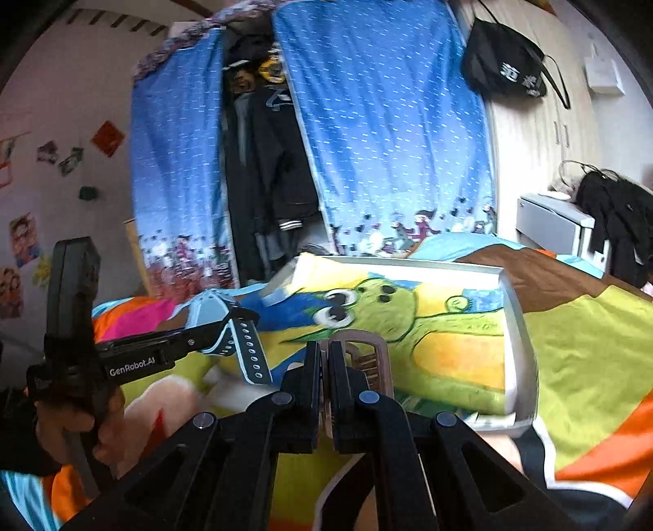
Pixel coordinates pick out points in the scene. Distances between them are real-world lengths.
Next, the distance between the spot at <439, 335> and the spot at <527, 216>. Use a full sentence. The segment joining the spot at <439, 335> and the spot at <527, 216> has a length of 77.1 cm.
quick check: the spot at <223, 384> or the spot at <238, 325> closer to cam? Use a full sentence. Between the spot at <238, 325> and the spot at <223, 384>, the nearer to the camera turns out to be the spot at <238, 325>.
Say which is nearer to the lens: the spot at <527, 216> or the spot at <252, 321>. Use a full sentence. Between the spot at <527, 216> and the spot at <252, 321>, the one closer to the camera is the spot at <252, 321>.
depth check: the spot at <425, 425> beyond the spot at <478, 421>? Write 1 for yes and 0 for no. 0
Estimate the camera's range to the spot at <439, 335>. Use a full sentence. The distance from the camera to the spot at <439, 335> comes out to 27.1 cm.
